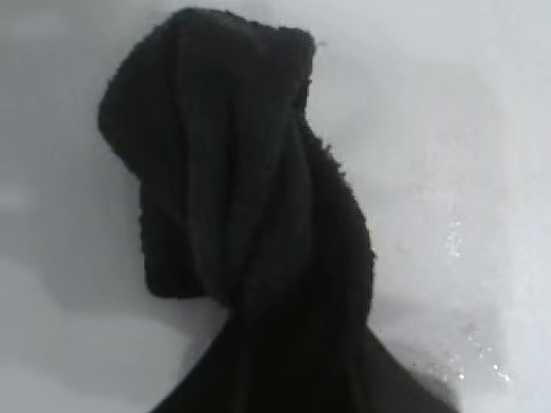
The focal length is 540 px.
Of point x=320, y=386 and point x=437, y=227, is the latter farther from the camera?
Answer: Yes.
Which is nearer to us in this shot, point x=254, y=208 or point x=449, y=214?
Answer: Point x=254, y=208.
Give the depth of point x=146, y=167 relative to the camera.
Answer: 4.2in.
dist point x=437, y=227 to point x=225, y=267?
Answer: 2.2in.
